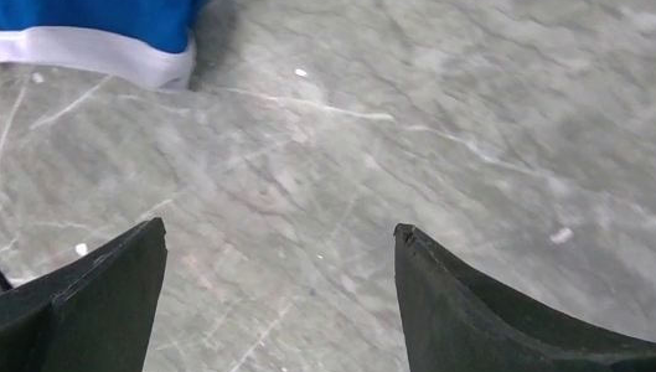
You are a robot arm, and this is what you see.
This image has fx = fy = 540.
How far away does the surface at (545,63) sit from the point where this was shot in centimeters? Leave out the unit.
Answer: 20.8
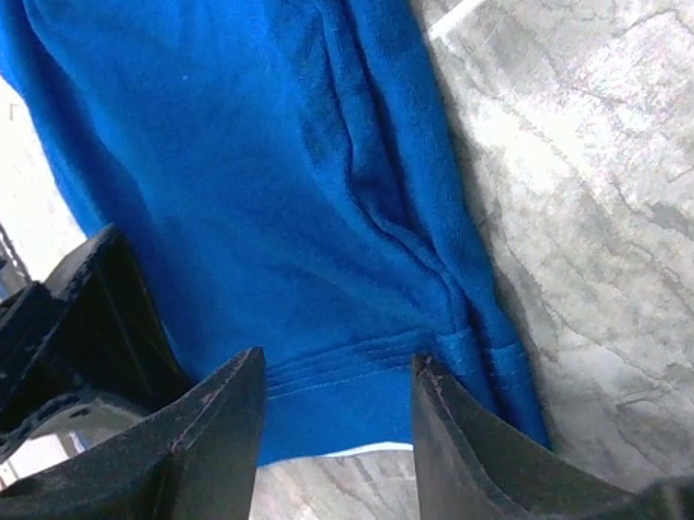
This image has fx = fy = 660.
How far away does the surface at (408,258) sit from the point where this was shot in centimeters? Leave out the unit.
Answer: 13.7
